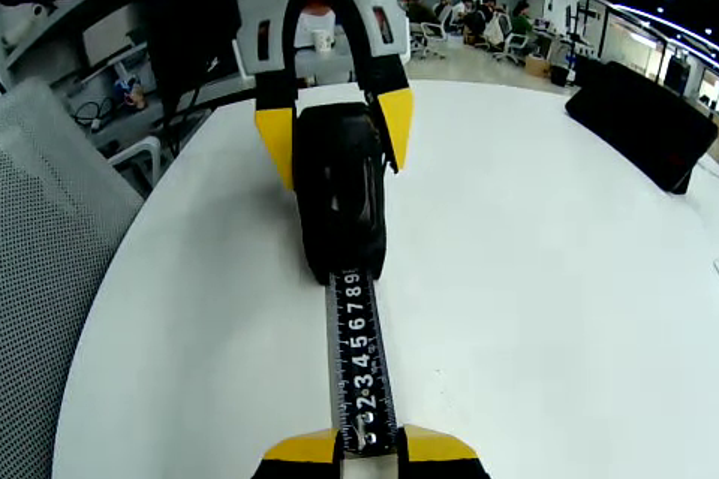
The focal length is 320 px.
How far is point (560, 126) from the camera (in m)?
0.337
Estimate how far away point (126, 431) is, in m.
0.123
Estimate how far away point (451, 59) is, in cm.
347.8
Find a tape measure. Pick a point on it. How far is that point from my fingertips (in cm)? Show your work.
Where the fingertips would meet: pixel (370, 426), depth ≈ 12.5 cm
Tape measure: pixel (360, 373), depth ≈ 13.4 cm
Forward = object depth - fingertip depth = 13.4 - 12.5 = 0.9 cm
Right of the fingertips ≈ -0.5 cm
Down from the fingertips ≈ -2.2 cm
Straight-line distance = √(forward² + right² + down²) = √(0.9² + (-0.5)² + (-2.2)²) = 2.4 cm
